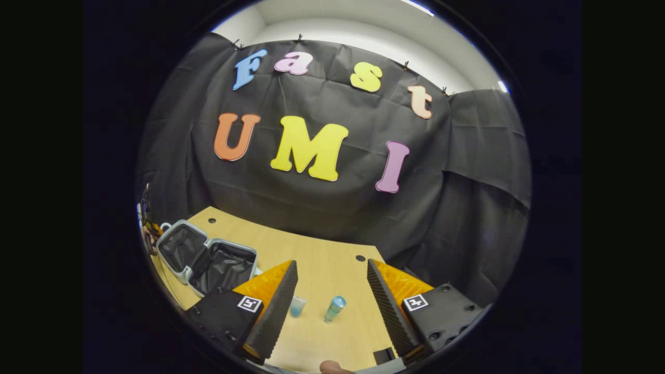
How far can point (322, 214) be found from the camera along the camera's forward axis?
2.738 ft

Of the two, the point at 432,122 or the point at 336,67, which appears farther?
the point at 432,122

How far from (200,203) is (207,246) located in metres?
0.547

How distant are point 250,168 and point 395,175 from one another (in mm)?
764

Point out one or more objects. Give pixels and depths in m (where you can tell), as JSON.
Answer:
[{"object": "open suitcase", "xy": [179, 231]}, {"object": "small clear-blue cap-like jar", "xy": [297, 306]}, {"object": "blue-topped bottle", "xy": [335, 308], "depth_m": 0.296}, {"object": "table", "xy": [322, 249], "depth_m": 0.761}]

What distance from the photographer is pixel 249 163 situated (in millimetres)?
752

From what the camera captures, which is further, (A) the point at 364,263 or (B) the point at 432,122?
(B) the point at 432,122

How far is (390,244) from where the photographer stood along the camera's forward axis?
3.022 ft

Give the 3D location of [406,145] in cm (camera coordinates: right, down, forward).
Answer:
(40.6, -28.5, 82.5)

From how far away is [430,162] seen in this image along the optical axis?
870 mm

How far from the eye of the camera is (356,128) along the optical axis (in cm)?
77.3

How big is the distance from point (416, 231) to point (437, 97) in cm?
109.2

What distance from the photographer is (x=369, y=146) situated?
0.793 m

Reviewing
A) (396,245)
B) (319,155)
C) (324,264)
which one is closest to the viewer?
(324,264)

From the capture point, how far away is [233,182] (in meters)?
0.763

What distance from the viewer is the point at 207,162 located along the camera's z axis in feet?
2.386

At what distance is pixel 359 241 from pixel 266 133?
838 millimetres

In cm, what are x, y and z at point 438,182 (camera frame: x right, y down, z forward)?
(67.7, -5.4, 89.8)
